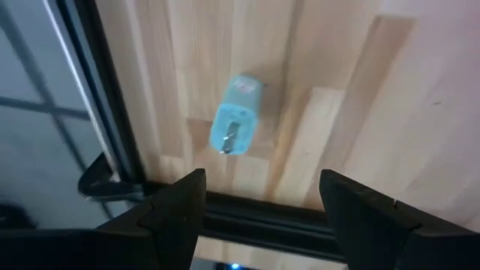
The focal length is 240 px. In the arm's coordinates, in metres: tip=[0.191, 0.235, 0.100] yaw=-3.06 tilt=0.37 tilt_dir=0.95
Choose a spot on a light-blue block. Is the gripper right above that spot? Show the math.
Light-blue block: pixel (236, 116)
Going straight down, the gripper lands at: (287, 87)
Offset right in the image ≈ -0.028 m
Offset up in the image ≈ -0.005 m
Image right, in the arm's axes = (cos(yaw), sin(yaw)) = (cos(-3.06), sin(-3.06)) = (-0.997, -0.082)
Image up, in the arm's axes = (-sin(yaw), cos(yaw)) = (0.082, -0.997)
Move = offset right × image right + offset up × image up = -0.028 × (-0.997, -0.082) + (-0.005) × (0.082, -0.997) = (0.028, 0.007) m
New position = tip + move = (0.191, 0.235) + (0.028, 0.007) = (0.219, 0.242) m
Length of the move = √(0.028² + 0.007²) = 0.029 m
Lined up (within 0.02 m)? 0.029 ≥ 0.02, so no
